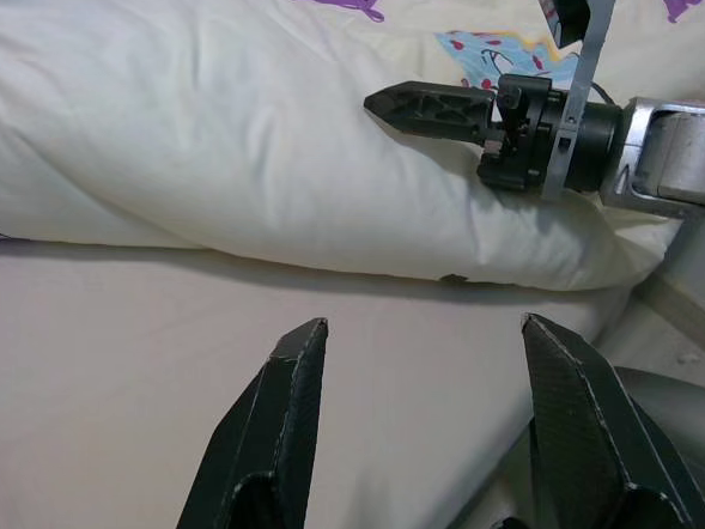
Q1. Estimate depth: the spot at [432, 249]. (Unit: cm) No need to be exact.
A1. 28cm

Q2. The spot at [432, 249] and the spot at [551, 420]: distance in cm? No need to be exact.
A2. 20cm

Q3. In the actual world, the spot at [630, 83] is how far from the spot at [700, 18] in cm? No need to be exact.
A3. 21cm

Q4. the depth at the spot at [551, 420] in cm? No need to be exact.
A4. 9cm

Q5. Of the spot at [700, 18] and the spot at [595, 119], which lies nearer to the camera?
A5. The spot at [595, 119]

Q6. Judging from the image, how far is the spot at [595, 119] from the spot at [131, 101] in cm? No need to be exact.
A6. 24cm

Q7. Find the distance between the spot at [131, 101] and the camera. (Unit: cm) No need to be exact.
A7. 25cm

